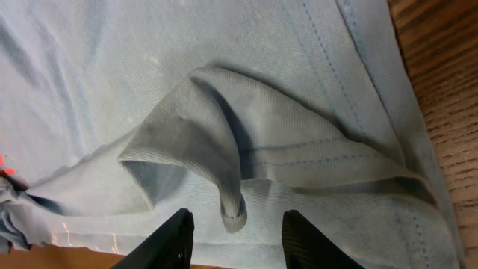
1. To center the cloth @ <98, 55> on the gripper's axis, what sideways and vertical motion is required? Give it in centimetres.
8.3 centimetres to the left, 5.4 centimetres up
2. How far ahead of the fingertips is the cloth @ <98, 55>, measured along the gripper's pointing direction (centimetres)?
7.8 centimetres
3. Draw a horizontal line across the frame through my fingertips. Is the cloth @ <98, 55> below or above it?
above
